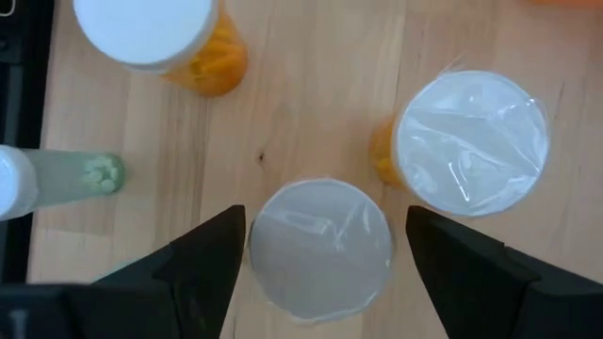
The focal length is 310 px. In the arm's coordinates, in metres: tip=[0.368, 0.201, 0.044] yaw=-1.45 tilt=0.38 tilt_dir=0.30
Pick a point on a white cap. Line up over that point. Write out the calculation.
White cap: pixel (318, 236)
Going straight down, the gripper lands at: (330, 222)
Offset right in the image ≈ -0.004 m
Offset up in the image ≈ -0.001 m
Image right, in the arm's axes = (cos(yaw), sin(yaw)) = (cos(-1.45), sin(-1.45)) = (0.121, -0.993)
Image up, in the arm's axes = (-sin(yaw), cos(yaw)) = (0.993, 0.121)
Move = offset right · image right + offset up · image up = -0.004 · (0.121, -0.993) + (-0.001) · (0.993, 0.121) = (-0.001, 0.004) m
New position = tip + move = (0.368, 0.201) + (-0.001, 0.004) = (0.367, 0.205) m
Distance to move = √((-0.001)² + 0.004²) = 0.004 m
Lined up to begin with (within 0.02 m)? 0.004 < 0.02, so yes
